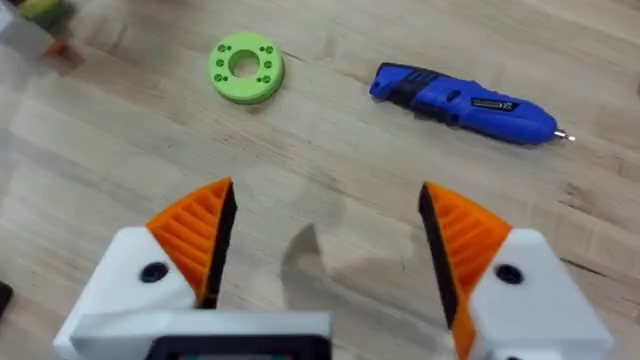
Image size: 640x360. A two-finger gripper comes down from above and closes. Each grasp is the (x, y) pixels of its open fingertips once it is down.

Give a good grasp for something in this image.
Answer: [[441, 133], [473, 77]]

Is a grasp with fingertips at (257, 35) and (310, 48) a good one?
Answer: No

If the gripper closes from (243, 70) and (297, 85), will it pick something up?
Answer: Yes

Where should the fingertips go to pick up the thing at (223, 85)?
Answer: [[248, 71], [288, 53]]

